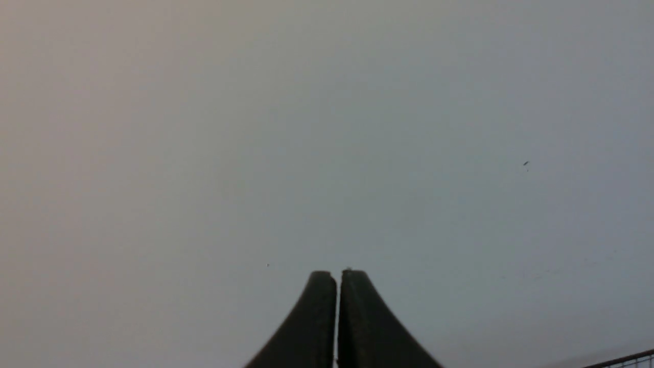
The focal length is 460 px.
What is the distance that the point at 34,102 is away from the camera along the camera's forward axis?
361 mm

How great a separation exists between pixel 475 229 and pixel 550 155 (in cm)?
8.8

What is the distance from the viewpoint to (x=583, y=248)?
16.84 inches

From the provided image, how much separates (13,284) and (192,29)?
279 mm

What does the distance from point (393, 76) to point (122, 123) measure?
21.8 centimetres

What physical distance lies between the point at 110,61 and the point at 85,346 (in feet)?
0.892

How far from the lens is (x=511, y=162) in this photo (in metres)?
0.393

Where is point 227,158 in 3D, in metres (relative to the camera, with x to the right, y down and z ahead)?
(-0.085, -0.026, 0.385)

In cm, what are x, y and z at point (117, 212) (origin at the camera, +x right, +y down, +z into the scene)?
(-18.2, 1.9, 39.8)

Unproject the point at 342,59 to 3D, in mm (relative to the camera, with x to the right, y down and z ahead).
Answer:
(10, -100, 355)

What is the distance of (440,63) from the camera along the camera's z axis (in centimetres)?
35.5

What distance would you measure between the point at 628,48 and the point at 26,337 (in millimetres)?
578

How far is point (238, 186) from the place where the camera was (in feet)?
1.292

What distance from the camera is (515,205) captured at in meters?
0.408

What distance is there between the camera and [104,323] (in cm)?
43.5

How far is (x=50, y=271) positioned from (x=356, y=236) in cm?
27.4

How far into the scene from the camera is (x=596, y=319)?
0.459 meters

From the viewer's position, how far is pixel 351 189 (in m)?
0.394
